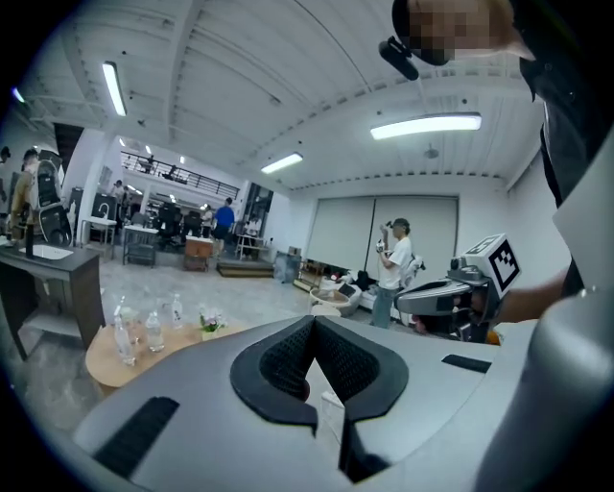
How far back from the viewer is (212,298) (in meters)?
1.972

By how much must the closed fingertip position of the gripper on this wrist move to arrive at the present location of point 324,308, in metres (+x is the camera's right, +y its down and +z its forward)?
(0.209, 0.938, 2.027)

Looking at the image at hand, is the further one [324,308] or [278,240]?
[278,240]

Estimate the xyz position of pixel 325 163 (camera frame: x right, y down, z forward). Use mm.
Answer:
(312, -1690, 2797)

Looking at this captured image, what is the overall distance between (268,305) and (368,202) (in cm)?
304.9

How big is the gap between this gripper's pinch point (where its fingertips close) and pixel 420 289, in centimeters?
18.4

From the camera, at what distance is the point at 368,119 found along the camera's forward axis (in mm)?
1456

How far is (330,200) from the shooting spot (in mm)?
3932

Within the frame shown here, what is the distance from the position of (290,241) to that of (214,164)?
3014 millimetres

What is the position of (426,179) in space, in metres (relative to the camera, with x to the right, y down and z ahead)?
(2.215, -1.259, 2.216)

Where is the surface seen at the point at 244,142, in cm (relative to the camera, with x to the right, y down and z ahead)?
(-131.3, -201.8, 238.1)

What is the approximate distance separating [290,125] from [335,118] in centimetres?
74.7

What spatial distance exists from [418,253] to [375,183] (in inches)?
67.97

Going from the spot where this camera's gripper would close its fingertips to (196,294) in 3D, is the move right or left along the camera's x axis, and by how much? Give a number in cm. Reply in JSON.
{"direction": "left", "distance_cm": 182.5}

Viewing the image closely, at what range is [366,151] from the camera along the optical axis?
2.116 metres

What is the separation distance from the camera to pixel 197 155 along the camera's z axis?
2.608 meters

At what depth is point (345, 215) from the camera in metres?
3.583

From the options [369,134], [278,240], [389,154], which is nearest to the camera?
[369,134]

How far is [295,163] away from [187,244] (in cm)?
296.1

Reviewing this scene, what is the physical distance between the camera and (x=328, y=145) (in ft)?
7.186

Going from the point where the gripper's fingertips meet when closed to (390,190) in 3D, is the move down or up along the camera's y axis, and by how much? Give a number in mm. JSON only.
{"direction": "up", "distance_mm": 1173}

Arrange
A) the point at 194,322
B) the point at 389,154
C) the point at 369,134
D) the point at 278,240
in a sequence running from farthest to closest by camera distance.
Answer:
the point at 278,240
the point at 389,154
the point at 369,134
the point at 194,322

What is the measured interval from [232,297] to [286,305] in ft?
3.086

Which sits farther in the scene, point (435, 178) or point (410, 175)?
point (410, 175)

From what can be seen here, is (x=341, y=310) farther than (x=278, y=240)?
No

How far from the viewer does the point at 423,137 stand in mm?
1426

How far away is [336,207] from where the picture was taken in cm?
378.5
